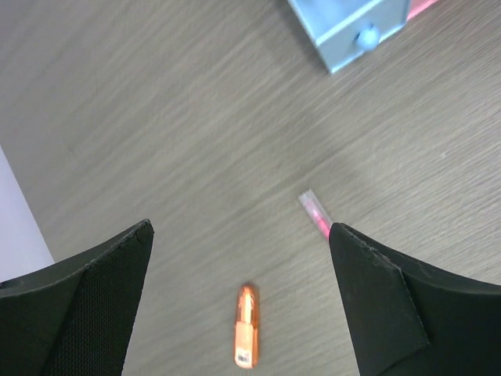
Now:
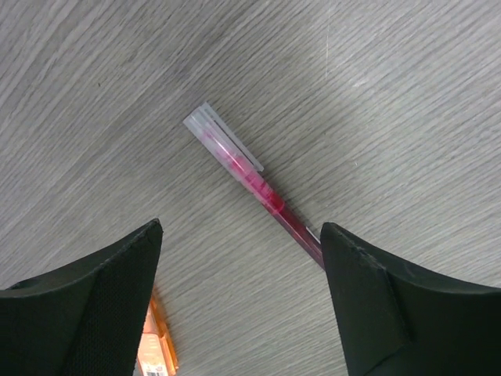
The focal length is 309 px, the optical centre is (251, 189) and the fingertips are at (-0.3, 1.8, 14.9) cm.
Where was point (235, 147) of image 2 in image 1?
[322, 213]
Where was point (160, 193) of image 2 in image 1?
[276, 234]
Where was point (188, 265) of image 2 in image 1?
[281, 281]
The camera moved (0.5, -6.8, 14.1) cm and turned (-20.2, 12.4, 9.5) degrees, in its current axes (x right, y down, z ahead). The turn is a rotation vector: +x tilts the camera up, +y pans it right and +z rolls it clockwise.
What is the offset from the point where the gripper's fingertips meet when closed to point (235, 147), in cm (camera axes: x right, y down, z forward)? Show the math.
In image 1: (322, 213)
Lens distortion: small
With the camera's turn undone = (322, 213) rotated by (20.2, -12.4, -9.5) degrees = (249, 96)
Disparity in y = 96 − 147 = -51 px
Pixels from centre = 96 − 189 = -93 px
Depth = (focal length × move down − pixels from centre × move ahead) ÷ disparity = (309 × (-6.8) − (-93) × 14.1) ÷ (-51) = (-2101.2 − (-1311.3)) ÷ (-51) = -789.9 ÷ (-51) = 15.5 cm
Right of the camera = (x − centre x) × depth ÷ focal length = (235 − 251) × 15.5 ÷ 309 = -0.8 cm
Down from the camera = (y − centre y) × depth ÷ focal length = (147 − 189) × 15.5 ÷ 309 = -2.1 cm
Offset = (right, down, depth) − fingertips = (-0.8, -2.1, 15.5) − (-0.3, 1.8, 14.9) = (-0.5, -3.9, 0.6) cm
Between the fingers? no
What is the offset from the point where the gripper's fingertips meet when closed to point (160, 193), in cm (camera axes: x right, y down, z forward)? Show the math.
In image 1: (276, 234)
Lens distortion: small
With the camera's turn undone = (276, 234) rotated by (20.2, -12.4, -9.5) degrees = (206, 125)
Disparity in y = 125 − 193 = -68 px
Pixels from centre = 125 − 189 = -64 px
Depth = (focal length × move down − pixels from centre × move ahead) ÷ disparity = (309 × (-6.8) − (-64) × 14.1) ÷ (-68) = (-2101.2 − (-902.4)) ÷ (-68) = -1198.8 ÷ (-68) = 17.6 cm
Right of the camera = (x − centre x) × depth ÷ focal length = (160 − 251) × 17.6 ÷ 309 = -5.2 cm
Down from the camera = (y − centre y) × depth ÷ focal length = (193 − 189) × 17.6 ÷ 309 = 0.2 cm
Offset = (right, down, depth) − fingertips = (-5.2, 0.2, 17.6) − (-0.3, 1.8, 14.9) = (-4.9, -1.6, 2.7) cm
Between the fingers? no
